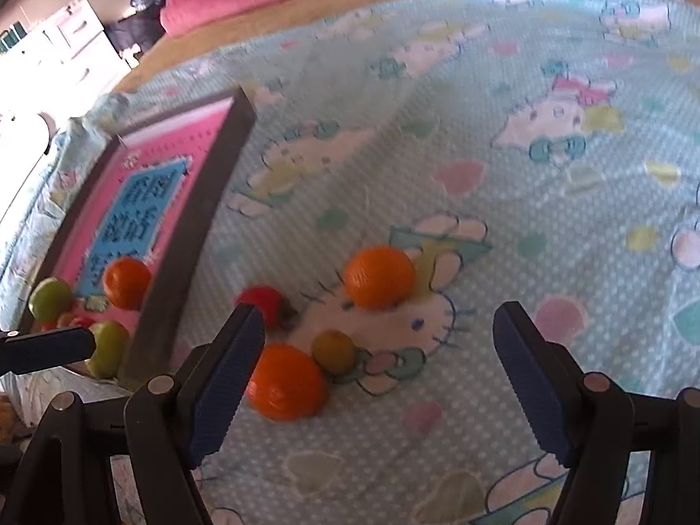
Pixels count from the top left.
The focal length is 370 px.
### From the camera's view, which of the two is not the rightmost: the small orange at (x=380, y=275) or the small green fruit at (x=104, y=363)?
the small green fruit

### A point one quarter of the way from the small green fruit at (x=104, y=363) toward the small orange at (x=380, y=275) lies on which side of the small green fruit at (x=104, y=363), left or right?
right

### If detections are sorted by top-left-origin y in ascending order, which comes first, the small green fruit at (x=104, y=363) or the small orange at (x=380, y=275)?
the small orange

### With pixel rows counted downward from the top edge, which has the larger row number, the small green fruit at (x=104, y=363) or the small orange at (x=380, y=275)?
the small green fruit

